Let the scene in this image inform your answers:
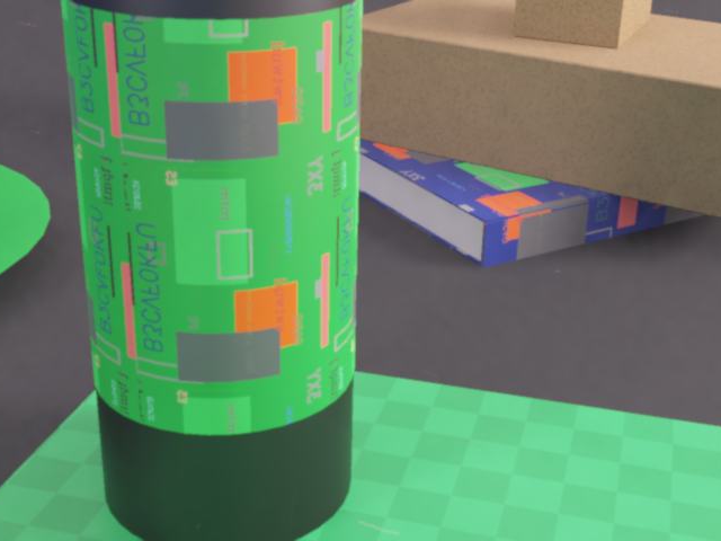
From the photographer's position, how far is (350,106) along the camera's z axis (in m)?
0.287

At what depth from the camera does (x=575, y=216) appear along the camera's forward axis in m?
0.521

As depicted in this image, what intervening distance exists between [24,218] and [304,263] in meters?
0.254

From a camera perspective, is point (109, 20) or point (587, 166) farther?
point (587, 166)

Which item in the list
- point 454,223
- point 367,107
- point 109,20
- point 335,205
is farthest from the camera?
point 367,107

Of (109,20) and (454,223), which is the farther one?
(454,223)

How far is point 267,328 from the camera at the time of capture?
289 mm

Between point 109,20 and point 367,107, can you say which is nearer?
point 109,20

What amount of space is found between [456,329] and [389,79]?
0.178m

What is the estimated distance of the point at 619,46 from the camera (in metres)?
0.544

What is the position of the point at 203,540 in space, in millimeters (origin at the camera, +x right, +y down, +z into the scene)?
(-44, 75, 313)

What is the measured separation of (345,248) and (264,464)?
0.207ft

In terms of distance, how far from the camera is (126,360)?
0.976 feet

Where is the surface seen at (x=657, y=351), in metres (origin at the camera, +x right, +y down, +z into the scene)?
(0.116, 0.031, 0.433)

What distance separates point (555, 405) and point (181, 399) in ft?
0.501

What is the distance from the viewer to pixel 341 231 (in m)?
0.297

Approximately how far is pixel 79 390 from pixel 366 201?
0.220 meters

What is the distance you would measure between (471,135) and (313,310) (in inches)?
11.12

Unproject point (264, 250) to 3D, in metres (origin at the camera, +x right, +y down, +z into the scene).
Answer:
(-0.024, -0.005, 0.280)

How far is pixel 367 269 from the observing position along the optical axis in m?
0.497

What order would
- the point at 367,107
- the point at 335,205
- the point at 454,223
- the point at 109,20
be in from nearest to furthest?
the point at 109,20 < the point at 335,205 < the point at 454,223 < the point at 367,107

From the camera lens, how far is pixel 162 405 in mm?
297

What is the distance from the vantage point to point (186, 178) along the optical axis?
0.269 m
